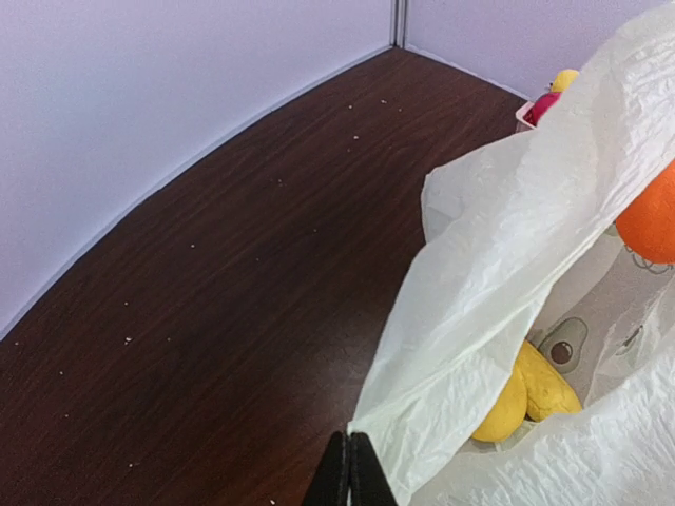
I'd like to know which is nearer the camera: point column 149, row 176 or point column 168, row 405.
Point column 168, row 405
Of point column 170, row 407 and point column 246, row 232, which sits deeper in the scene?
Point column 246, row 232
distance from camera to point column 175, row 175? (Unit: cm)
48.5cm
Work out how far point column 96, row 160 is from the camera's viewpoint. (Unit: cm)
38.5cm
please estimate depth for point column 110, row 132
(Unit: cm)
38.0cm
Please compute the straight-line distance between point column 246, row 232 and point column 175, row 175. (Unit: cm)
17.9cm
